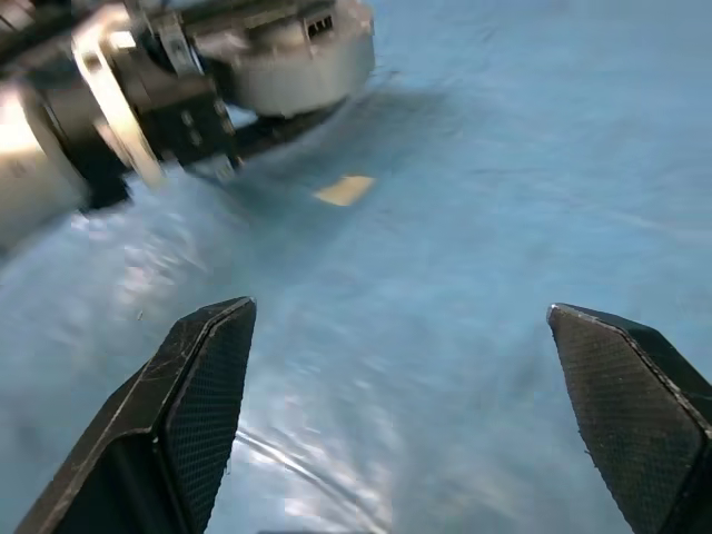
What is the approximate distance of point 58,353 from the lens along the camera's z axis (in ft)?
0.80

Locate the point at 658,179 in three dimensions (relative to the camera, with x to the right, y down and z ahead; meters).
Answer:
(0.124, -0.035, 0.172)

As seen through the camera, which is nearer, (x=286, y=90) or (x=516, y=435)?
(x=516, y=435)

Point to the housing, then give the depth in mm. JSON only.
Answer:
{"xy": [299, 57], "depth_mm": 202}

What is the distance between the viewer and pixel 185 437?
6.6 cm

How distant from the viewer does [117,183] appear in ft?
0.64

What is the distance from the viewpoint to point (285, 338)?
0.623 feet

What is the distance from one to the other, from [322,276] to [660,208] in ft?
0.46

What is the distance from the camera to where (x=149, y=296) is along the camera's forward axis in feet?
0.81

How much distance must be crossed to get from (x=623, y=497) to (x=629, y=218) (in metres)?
0.13

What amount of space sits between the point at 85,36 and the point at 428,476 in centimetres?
21.7

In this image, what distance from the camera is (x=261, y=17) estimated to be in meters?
0.20

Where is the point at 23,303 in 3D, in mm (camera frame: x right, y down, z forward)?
(-220, 24, 292)

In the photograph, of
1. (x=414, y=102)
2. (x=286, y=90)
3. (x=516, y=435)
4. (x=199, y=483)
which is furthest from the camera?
(x=414, y=102)

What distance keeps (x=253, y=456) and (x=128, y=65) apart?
16.5 centimetres

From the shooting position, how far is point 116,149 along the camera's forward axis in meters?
0.18

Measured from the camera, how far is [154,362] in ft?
0.23

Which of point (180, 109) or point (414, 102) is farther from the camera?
point (414, 102)
